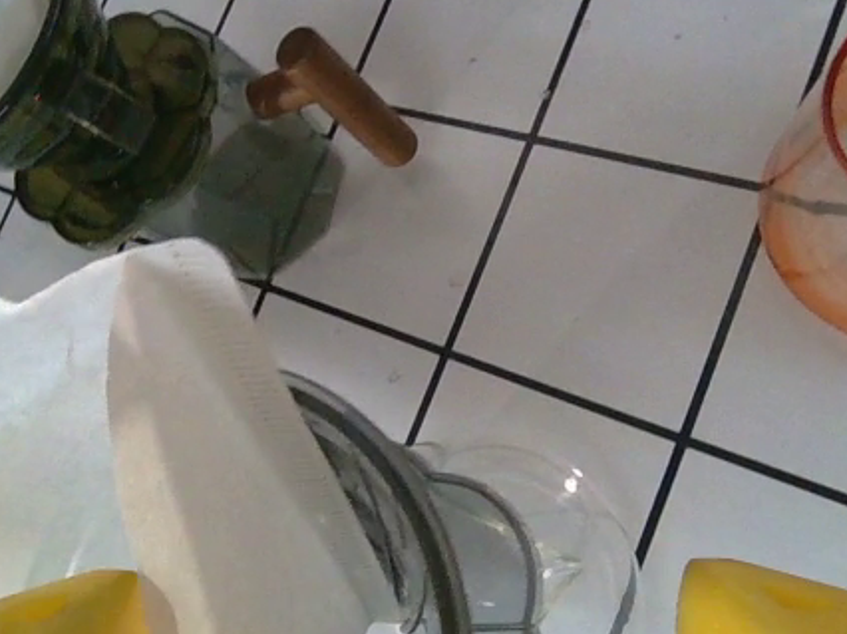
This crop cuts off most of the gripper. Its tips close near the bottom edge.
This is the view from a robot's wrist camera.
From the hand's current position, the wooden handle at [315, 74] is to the left.
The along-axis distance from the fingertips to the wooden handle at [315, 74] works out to 22.7 centimeters.
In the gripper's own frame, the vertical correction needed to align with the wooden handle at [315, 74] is 2.4 centimeters up.
